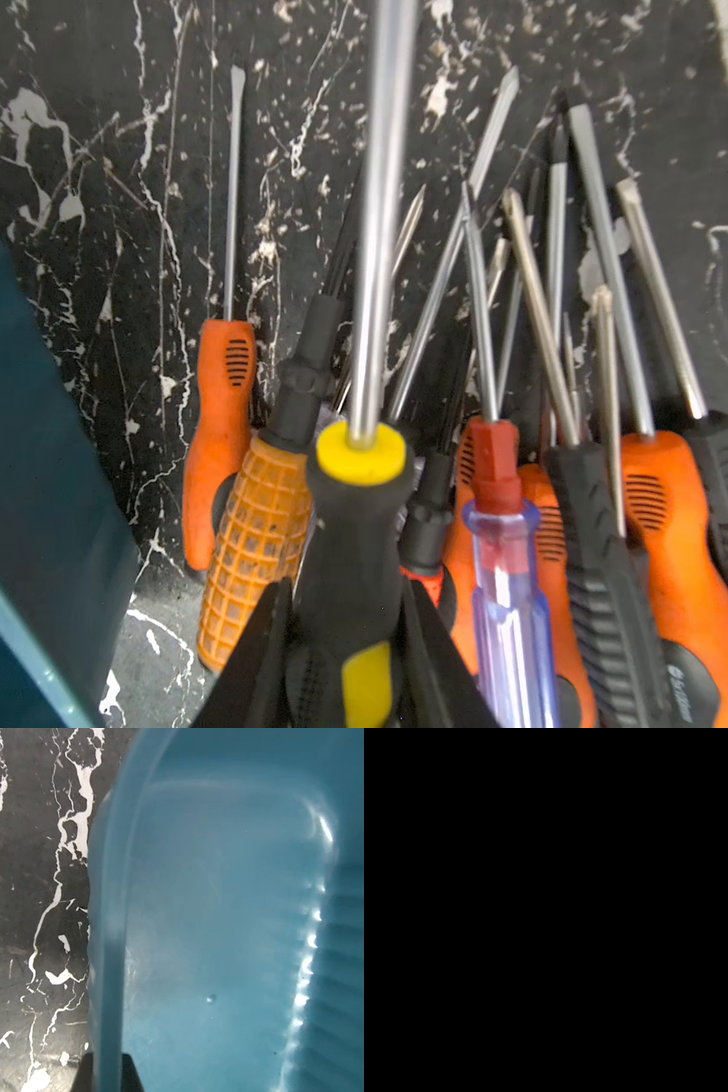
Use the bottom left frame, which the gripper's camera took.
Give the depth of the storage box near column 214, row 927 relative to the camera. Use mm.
148 millimeters.
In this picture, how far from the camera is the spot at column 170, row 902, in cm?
13 centimeters.
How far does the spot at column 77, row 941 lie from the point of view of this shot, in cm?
16 centimeters.
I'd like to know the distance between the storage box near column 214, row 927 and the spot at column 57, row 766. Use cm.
13 centimeters.
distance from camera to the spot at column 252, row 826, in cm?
15 centimeters.
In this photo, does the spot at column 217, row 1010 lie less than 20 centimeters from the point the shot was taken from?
Yes.
